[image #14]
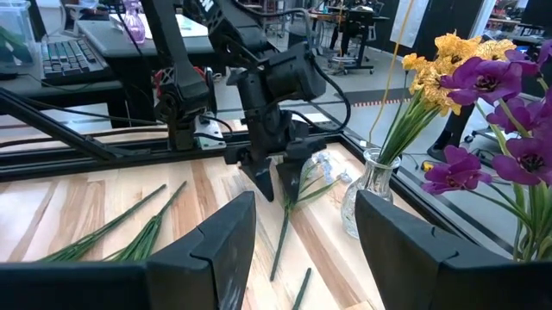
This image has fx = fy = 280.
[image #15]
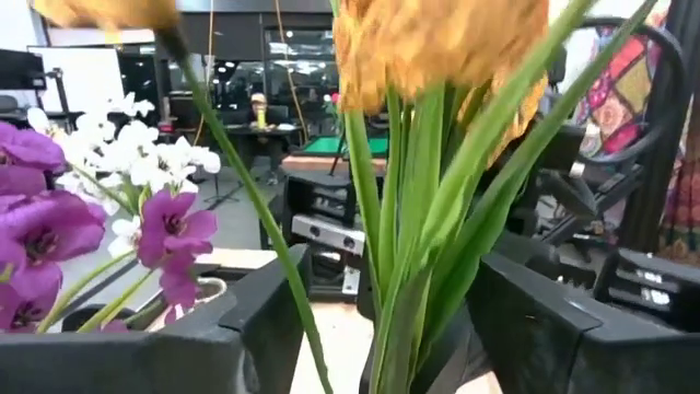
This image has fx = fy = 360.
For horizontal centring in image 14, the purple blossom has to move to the left.
